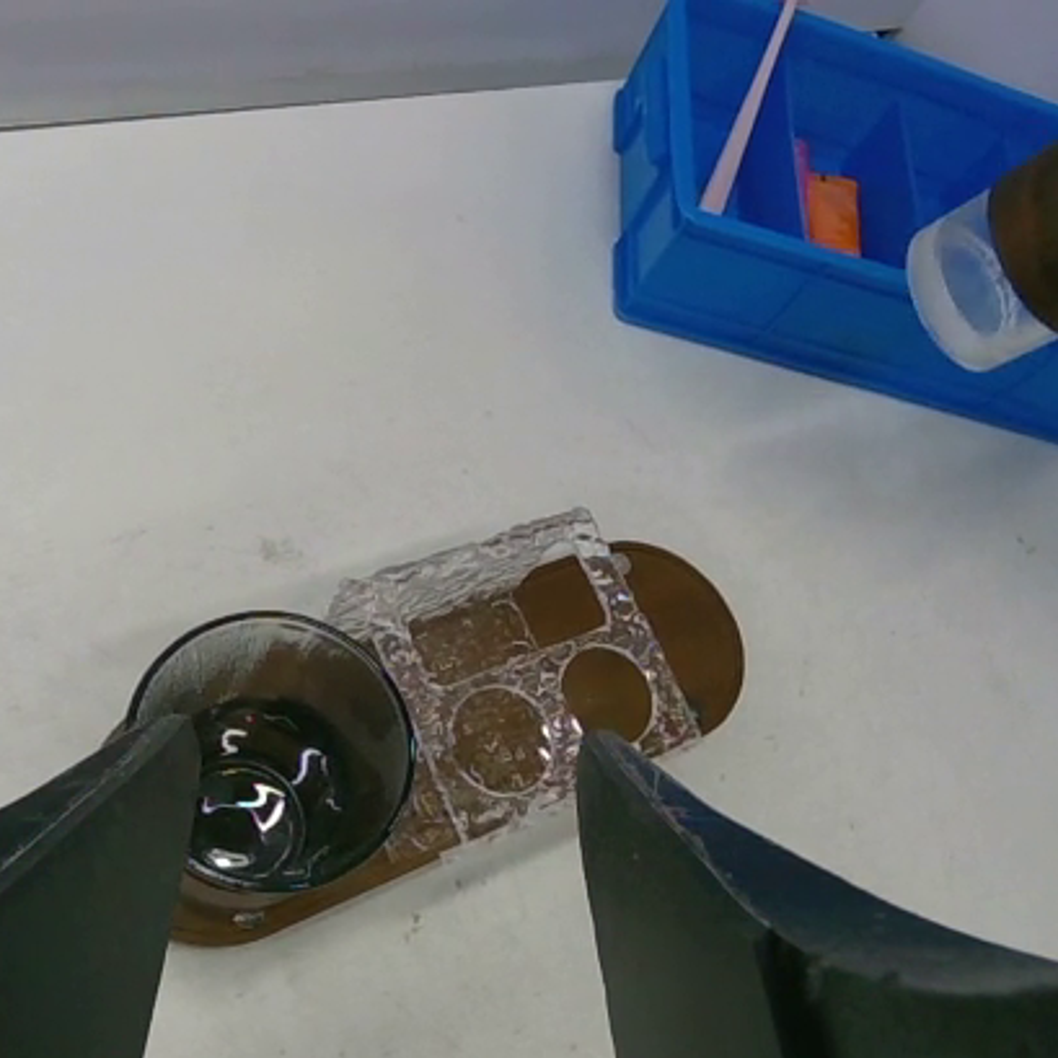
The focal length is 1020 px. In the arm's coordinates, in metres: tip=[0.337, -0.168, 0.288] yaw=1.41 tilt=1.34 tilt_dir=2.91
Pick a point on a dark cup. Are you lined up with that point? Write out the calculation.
Dark cup: pixel (298, 712)
Spot straight below the gripper: (199, 972)
Offset right in the picture: about 0.015 m
Offset up in the picture: about 0.071 m
Picture right, in the arm's axes = (cos(yaw), sin(yaw)) = (cos(1.41), sin(1.41)) = (0.160, 0.987)
Picture up, in the arm's axes = (-sin(yaw), cos(yaw)) = (-0.987, 0.160)
Move = offset right * picture right + offset up * picture up = 0.015 * (0.160, 0.987) + 0.071 * (-0.987, 0.160) = (-0.068, 0.026) m
Target = tip + move = (0.337, -0.168) + (-0.068, 0.026) = (0.269, -0.142) m
Length of the move = sqrt((-0.068)^2 + 0.026^2) = 0.073 m
Lined up (within 0.02 m)? 0.073 >= 0.02, so no
